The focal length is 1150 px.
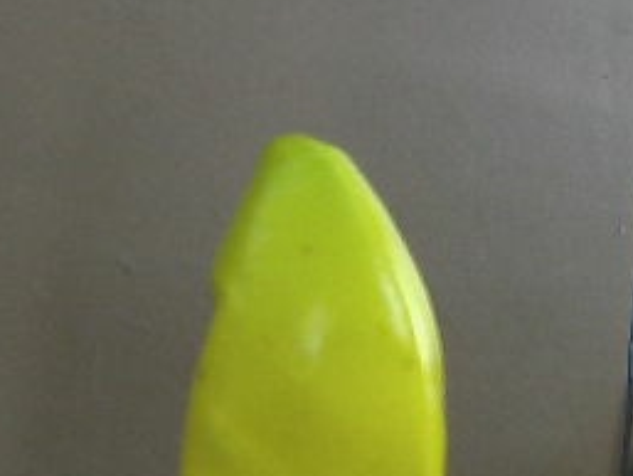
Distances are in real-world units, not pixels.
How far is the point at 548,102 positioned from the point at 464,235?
0.075 meters

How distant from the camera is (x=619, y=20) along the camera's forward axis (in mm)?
527

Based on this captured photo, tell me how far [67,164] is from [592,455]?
1.002 feet

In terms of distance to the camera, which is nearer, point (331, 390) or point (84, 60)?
point (331, 390)

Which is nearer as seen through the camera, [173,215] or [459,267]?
[173,215]

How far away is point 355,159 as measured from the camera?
42.7 centimetres

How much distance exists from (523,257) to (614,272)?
0.222 ft

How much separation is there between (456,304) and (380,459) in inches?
12.98

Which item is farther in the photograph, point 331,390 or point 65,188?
point 65,188

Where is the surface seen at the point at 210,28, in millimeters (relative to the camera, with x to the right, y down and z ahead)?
(-35, -70, 378)

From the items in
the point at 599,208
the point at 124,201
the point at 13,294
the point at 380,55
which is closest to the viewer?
the point at 13,294

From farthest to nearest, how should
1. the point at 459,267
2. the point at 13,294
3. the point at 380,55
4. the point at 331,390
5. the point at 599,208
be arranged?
the point at 599,208, the point at 459,267, the point at 380,55, the point at 13,294, the point at 331,390

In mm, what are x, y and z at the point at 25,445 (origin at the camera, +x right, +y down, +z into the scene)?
(-88, 62, 348)

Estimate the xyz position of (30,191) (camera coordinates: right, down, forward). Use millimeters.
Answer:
(-86, -14, 340)

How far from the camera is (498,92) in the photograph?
477 millimetres

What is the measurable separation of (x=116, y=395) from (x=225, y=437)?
228 mm

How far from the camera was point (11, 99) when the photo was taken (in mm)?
333

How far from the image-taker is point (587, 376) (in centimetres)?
53.4

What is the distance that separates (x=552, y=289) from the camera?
0.512 m

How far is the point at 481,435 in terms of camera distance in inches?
19.25

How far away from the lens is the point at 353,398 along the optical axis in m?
0.144

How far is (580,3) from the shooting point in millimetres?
508
